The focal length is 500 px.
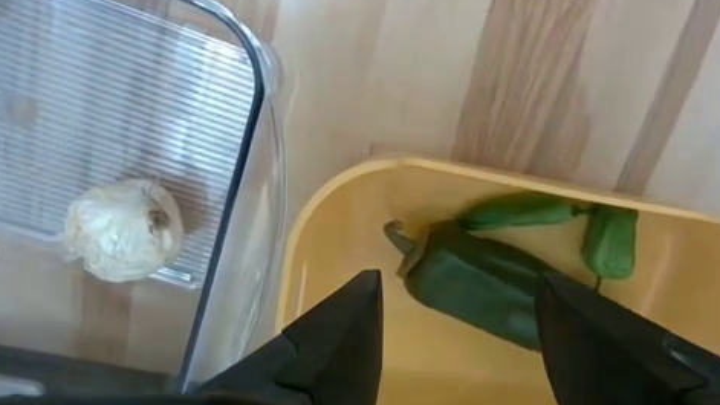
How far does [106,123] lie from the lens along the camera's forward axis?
0.770 feet

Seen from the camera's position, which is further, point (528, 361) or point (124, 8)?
point (528, 361)

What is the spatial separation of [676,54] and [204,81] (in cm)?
21.7

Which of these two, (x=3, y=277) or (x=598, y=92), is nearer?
(x=598, y=92)

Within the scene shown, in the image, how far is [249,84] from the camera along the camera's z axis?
228 mm

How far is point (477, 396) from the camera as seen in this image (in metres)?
0.260

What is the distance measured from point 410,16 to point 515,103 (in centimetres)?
6.2

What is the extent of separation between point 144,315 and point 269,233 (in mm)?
81

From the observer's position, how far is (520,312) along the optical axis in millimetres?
222

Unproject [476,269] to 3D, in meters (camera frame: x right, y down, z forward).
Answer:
(0.052, 0.030, 0.217)

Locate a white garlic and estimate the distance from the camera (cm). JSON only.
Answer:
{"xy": [123, 228], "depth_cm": 20.6}

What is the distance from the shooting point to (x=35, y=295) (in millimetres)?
263

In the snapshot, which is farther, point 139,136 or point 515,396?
point 515,396

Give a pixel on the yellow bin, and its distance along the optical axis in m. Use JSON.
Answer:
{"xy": [685, 242], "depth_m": 0.232}

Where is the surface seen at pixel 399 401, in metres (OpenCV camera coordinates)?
(0.021, 0.102, 0.251)

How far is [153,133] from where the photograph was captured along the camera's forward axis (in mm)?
236

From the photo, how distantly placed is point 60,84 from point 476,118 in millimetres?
184

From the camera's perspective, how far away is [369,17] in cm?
21.7

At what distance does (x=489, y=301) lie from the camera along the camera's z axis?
22.0cm
